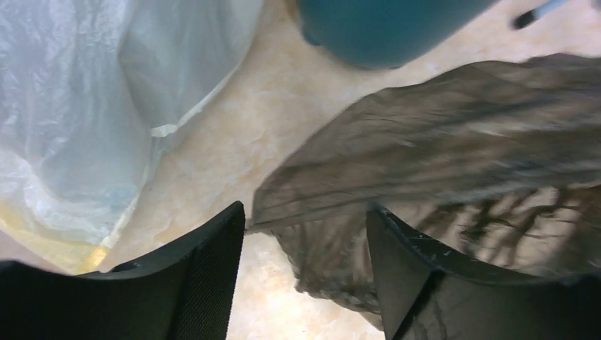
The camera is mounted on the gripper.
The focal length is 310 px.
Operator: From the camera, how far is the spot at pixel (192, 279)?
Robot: 8.1 centimeters
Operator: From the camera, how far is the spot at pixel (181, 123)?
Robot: 26.9 centimeters
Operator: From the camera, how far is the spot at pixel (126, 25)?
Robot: 18.1 centimeters
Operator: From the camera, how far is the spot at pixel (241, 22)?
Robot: 26.9 centimeters
